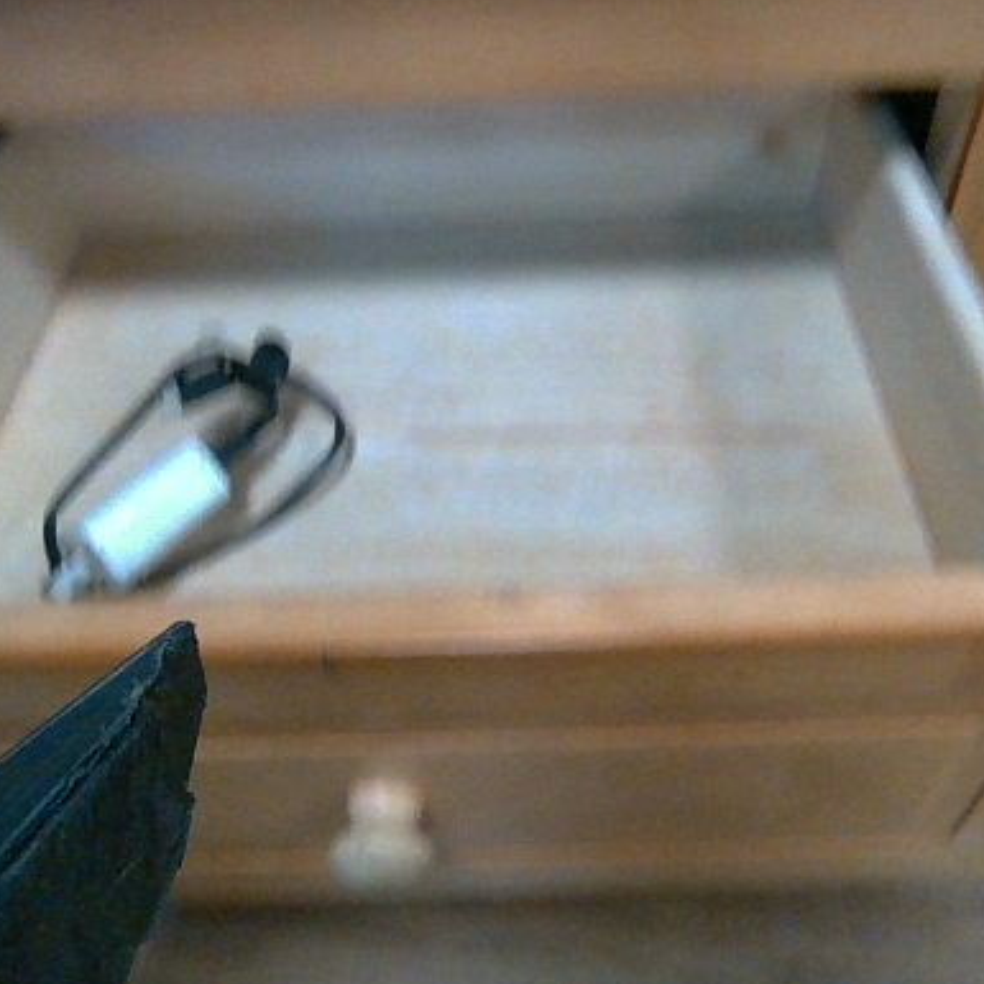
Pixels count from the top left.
From the fingertips, the distance to the open drawer at (540, 627) comes to 10.1 centimetres.
